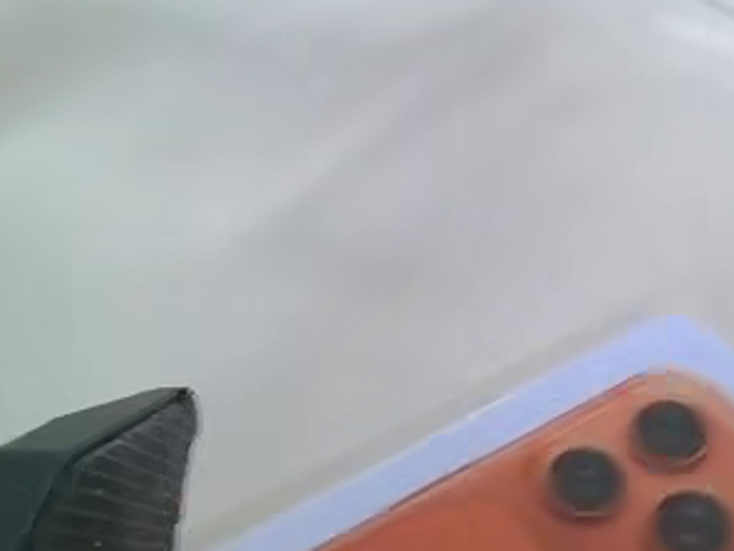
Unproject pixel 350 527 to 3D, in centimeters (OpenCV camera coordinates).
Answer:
(-0.3, 5.1, 19.4)

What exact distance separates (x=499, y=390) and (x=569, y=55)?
13.7 centimetres

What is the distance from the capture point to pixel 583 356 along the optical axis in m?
0.218

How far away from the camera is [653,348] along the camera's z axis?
217mm

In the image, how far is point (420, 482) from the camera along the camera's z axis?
200 millimetres

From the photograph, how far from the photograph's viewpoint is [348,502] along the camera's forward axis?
0.199 m

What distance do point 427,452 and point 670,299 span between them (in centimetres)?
7.1

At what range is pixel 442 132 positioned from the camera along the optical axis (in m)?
0.285

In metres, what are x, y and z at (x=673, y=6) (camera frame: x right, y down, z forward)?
(0.102, -0.089, 0.323)

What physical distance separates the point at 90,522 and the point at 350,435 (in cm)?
13.7

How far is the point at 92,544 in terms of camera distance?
0.076 meters

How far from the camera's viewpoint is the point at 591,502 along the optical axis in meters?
0.174

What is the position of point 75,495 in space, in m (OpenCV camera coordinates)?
(-0.022, 0.017, 0.074)

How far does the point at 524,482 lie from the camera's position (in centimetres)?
17.9

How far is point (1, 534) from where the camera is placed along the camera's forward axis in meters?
0.068
